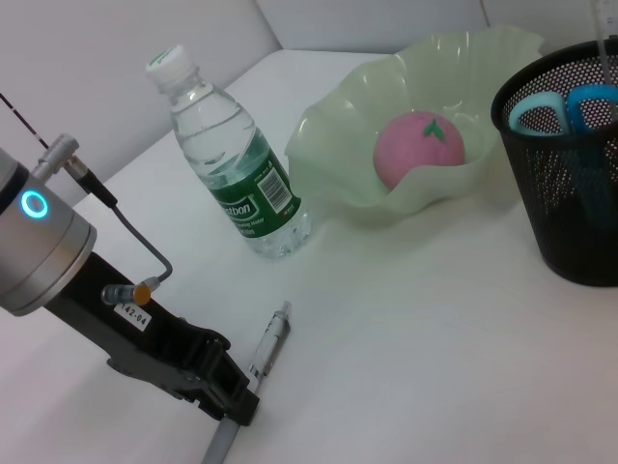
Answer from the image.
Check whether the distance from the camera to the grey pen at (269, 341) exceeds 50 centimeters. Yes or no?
No.
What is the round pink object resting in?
A pale green wavy-edged dish
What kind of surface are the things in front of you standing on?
They are on a plain white tabletop.
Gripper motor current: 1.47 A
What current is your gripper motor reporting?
My gripper motor is reporting 1.47 A.
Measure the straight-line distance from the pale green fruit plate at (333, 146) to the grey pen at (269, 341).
19.3 centimeters.
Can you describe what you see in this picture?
A black and silver gripper is at a grey pen, with a water bottle, a pale green dish holding a pink peach, and a black mesh holder nearby.
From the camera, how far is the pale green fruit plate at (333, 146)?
51.2 centimeters.
